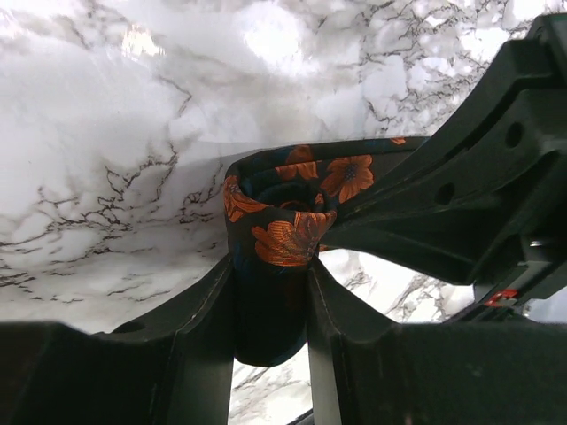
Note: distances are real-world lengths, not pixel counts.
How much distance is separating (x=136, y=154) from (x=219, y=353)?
3.83 inches

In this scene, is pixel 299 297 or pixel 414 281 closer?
pixel 299 297

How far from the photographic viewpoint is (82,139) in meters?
0.134

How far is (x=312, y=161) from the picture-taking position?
18.8 cm

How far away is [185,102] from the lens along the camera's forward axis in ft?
0.502

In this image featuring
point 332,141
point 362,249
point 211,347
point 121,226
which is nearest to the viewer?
point 211,347

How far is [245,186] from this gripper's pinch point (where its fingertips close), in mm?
36

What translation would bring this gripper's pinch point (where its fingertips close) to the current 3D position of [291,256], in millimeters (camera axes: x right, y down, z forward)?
(8, -5, -31)

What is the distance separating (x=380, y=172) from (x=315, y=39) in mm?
80

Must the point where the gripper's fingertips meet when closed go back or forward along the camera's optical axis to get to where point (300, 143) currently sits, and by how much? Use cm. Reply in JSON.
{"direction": "forward", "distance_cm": 4.9}

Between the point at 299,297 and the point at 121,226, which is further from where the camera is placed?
the point at 121,226

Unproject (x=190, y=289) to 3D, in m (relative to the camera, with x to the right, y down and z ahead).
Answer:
(-0.028, 0.021, 0.101)

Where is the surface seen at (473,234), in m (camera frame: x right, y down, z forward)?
(0.084, 0.008, 0.154)

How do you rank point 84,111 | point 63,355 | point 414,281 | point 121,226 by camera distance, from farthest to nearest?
point 414,281 → point 121,226 → point 84,111 → point 63,355

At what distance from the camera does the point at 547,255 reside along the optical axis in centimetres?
12.5

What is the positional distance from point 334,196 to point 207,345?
128 mm

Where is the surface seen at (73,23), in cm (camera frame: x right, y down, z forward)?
(-7.5, -6.8, 12.1)

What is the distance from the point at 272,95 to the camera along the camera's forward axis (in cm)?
17.7

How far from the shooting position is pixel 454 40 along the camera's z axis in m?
0.254

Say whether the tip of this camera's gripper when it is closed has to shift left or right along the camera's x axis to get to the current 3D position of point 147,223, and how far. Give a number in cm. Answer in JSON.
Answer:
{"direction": "left", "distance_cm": 5.7}

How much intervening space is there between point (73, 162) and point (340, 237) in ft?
0.407

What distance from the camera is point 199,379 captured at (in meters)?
0.069

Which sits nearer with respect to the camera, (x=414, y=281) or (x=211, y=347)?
(x=211, y=347)

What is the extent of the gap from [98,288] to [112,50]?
0.100 metres

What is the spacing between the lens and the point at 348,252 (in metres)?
0.255

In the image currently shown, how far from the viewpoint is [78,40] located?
0.406 ft
